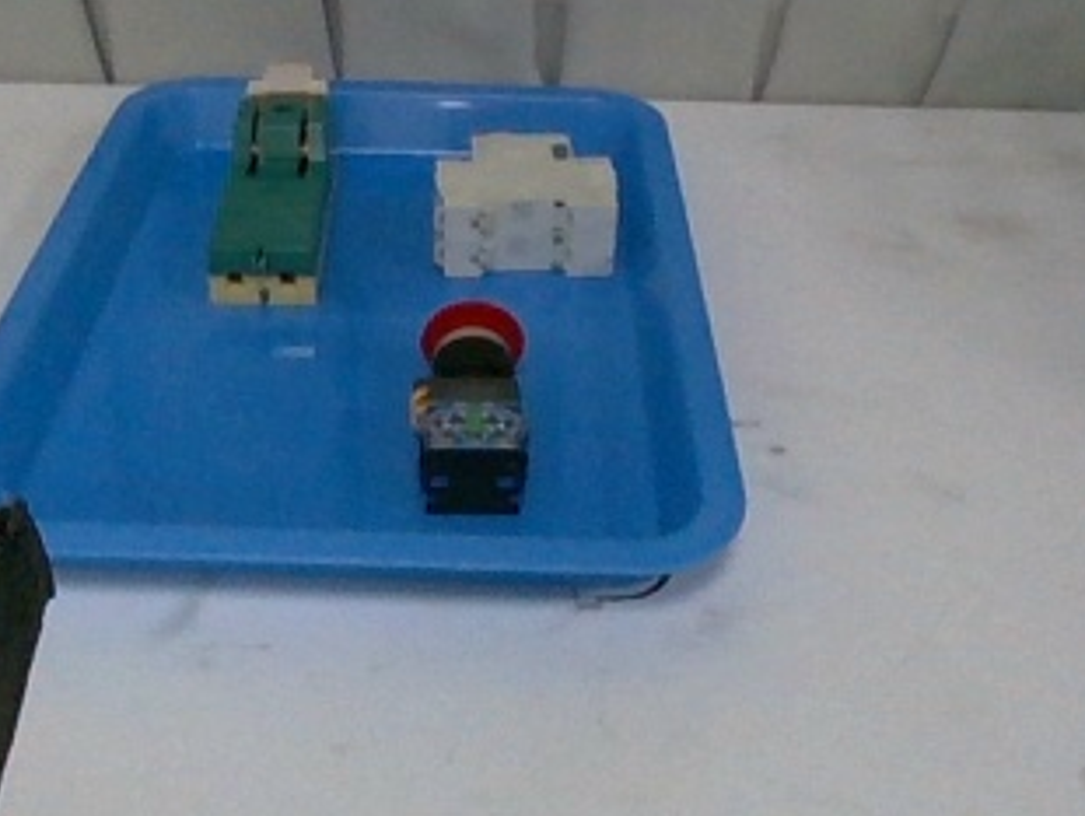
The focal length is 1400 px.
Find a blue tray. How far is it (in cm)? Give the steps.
Location: (117, 422)
Edges: (5, 313), (715, 346)
Size in the image = sqrt((715 - 5)**2 + (346 - 313)**2) = 711 px
True size ~ 26.0 cm
Distance = focal length * true size / size in the image = 1400 * 26.0 / 711 = 51.2 cm
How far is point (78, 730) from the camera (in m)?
0.397
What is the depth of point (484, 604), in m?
0.440
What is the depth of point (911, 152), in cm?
70.2
